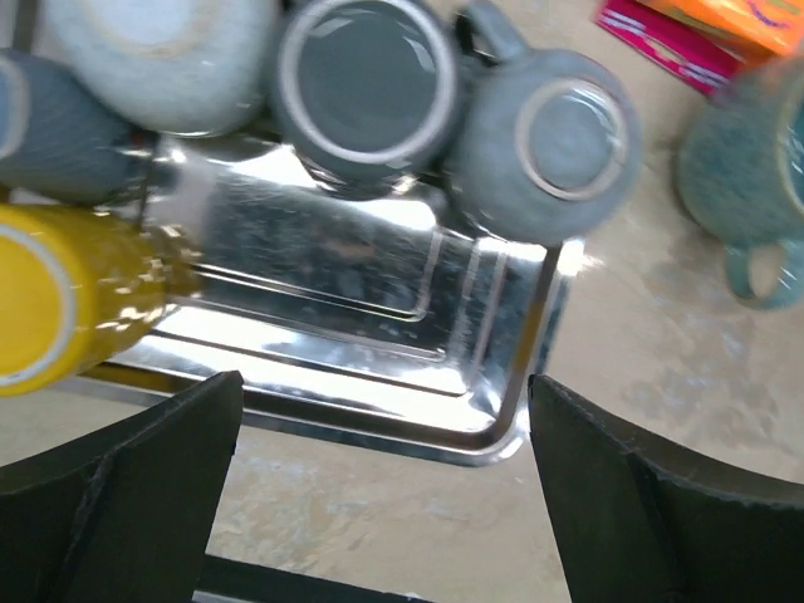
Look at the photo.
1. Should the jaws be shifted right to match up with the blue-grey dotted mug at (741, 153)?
yes
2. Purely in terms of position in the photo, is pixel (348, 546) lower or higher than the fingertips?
lower
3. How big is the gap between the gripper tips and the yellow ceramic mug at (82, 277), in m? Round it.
0.15m
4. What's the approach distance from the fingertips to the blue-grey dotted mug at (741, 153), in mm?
147mm
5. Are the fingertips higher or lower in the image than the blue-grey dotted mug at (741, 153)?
lower
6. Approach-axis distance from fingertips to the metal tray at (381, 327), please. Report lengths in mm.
117mm
